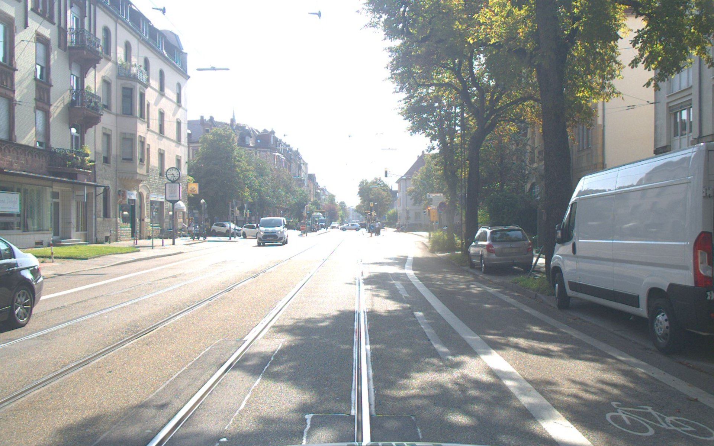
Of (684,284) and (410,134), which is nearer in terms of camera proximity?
(684,284)

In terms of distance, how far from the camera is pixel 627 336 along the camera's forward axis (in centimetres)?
888

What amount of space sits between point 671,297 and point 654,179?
150cm

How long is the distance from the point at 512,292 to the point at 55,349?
10133 millimetres

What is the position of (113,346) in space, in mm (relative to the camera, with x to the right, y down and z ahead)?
(-3144, 1534, 7581)

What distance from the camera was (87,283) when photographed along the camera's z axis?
634 inches

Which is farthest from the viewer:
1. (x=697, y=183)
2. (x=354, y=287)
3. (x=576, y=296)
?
(x=354, y=287)

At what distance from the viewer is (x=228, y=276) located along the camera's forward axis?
1759 centimetres

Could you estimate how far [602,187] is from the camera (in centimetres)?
972

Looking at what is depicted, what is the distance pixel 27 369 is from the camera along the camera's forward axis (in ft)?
20.5

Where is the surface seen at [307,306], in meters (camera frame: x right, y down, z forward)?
(-1.03, 1.54, 11.20)

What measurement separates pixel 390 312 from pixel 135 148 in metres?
37.3

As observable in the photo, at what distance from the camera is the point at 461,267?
22927mm

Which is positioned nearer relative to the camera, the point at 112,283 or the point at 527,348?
the point at 527,348

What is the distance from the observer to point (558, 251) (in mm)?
11741

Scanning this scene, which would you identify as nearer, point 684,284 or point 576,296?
point 684,284

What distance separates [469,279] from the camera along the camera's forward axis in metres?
17.6

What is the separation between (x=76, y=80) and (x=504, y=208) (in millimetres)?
27534

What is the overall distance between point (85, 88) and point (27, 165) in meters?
8.44

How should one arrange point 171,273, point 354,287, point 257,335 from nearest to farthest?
1. point 257,335
2. point 354,287
3. point 171,273

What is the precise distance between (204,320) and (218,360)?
283cm

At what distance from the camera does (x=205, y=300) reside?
12137mm

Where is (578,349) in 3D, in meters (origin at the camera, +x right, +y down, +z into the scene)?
(2.74, 1.58, 7.64)
